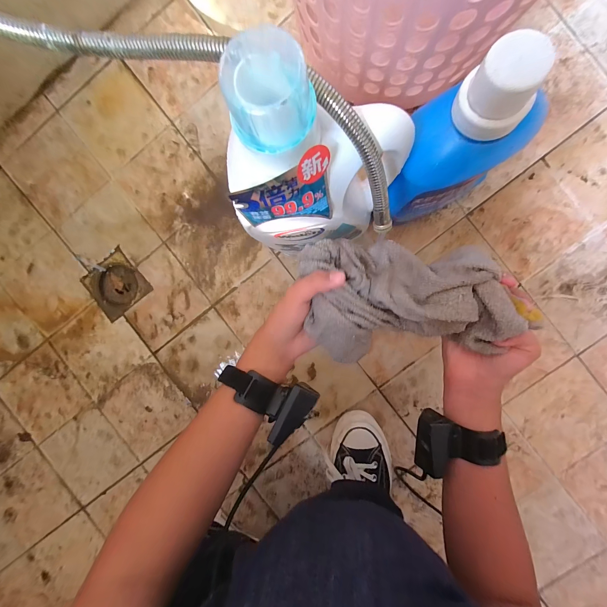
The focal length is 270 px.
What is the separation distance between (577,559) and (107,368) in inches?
35.54

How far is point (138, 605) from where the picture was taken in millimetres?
208

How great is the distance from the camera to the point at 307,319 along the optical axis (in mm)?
288

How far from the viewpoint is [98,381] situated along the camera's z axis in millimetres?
510

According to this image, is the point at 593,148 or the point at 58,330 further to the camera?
the point at 58,330

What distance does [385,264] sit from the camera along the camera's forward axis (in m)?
0.296

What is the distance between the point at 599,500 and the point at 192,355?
750 mm

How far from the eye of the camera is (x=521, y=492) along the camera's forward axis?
1.542 feet

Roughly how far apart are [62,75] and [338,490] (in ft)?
2.778

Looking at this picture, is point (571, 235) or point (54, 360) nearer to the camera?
point (571, 235)

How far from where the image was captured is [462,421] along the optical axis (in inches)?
12.22

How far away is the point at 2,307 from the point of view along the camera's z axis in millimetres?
507

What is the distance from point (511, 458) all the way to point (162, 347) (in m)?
0.660

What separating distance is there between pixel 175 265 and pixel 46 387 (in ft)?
1.131

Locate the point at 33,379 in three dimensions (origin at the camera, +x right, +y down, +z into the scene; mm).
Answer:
(-520, 146, 516)

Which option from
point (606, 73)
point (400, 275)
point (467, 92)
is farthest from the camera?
point (606, 73)

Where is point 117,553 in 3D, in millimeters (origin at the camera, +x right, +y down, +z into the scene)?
(-154, 207, 221)

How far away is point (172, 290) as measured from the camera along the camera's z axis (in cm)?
49.9

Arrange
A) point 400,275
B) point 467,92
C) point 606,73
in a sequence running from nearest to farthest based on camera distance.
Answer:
1. point 467,92
2. point 400,275
3. point 606,73

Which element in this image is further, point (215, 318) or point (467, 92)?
point (215, 318)

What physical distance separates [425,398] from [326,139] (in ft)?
1.459

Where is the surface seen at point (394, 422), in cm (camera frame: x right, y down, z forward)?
(16.3, 21.3, 48.0)

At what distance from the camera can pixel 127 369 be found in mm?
507
